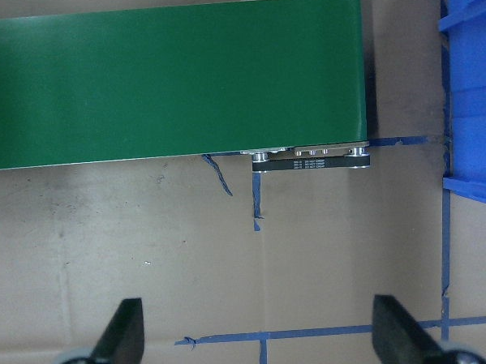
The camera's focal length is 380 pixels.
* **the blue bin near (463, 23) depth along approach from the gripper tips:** 28 centimeters
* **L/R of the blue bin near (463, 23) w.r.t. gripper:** right
